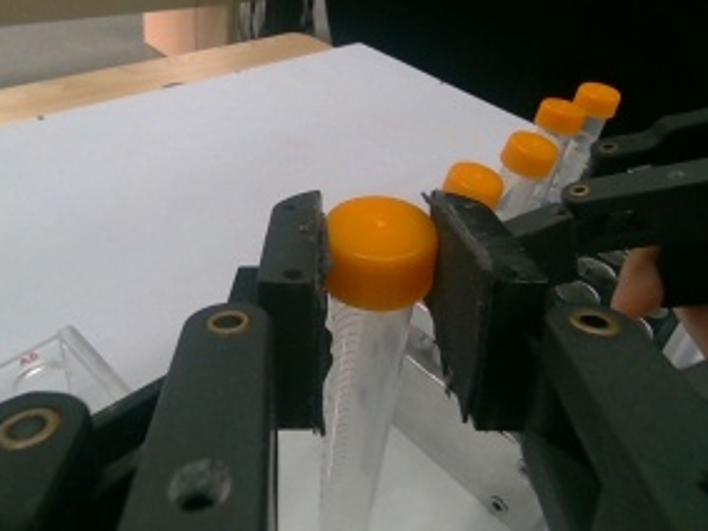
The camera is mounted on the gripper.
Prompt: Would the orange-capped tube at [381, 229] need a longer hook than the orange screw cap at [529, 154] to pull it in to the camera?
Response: no

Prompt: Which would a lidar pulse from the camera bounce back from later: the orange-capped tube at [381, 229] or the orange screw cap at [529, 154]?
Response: the orange screw cap

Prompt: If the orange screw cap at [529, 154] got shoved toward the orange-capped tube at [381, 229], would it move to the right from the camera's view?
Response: no

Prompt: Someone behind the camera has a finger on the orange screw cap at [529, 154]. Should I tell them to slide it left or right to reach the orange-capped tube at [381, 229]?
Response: left

